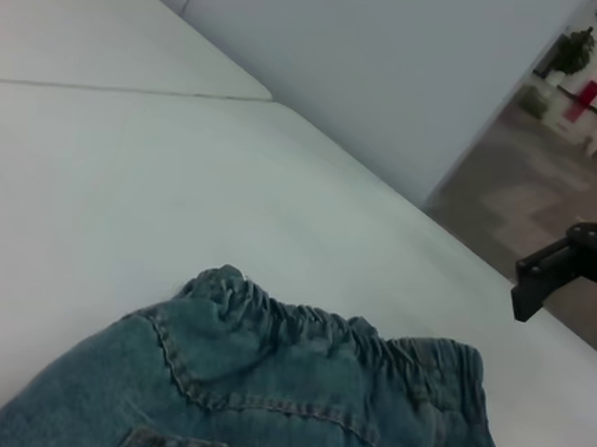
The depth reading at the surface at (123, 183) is 55.6 cm.
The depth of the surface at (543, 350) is 74.9 cm.
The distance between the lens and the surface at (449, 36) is 90.7 cm.
